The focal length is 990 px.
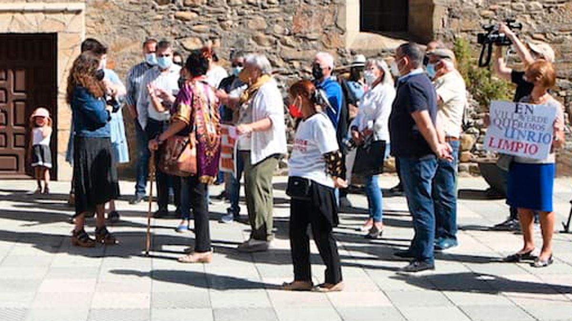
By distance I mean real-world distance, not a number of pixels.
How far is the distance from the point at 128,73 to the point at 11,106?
2.80 meters

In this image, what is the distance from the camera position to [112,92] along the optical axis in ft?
29.5

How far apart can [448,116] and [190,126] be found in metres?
2.27

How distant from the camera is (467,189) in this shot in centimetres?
1232

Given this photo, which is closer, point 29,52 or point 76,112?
point 76,112

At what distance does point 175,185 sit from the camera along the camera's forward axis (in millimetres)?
9797

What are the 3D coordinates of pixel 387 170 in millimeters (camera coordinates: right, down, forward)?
(1388, 130, 13508)

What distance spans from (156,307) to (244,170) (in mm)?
2187

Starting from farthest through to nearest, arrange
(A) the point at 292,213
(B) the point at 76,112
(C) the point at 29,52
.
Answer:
(C) the point at 29,52
(B) the point at 76,112
(A) the point at 292,213

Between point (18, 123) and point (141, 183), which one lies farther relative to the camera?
point (18, 123)

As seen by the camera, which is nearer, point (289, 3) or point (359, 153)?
point (359, 153)

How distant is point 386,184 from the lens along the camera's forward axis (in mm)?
12805

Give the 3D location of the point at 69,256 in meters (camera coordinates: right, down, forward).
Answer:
(-1.77, 0.79, 8.09)

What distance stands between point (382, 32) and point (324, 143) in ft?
24.4

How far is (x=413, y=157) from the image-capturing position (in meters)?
7.62

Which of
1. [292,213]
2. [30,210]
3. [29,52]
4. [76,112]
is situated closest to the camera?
[292,213]

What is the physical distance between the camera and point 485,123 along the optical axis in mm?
8188

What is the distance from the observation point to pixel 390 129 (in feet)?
25.5

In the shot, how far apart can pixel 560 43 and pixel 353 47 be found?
9.31ft

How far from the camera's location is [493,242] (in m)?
8.99

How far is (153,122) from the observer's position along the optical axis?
1045 cm

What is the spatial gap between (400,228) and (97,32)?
17.5 ft

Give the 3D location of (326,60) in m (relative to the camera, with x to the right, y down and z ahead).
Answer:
(0.36, -0.90, 8.87)
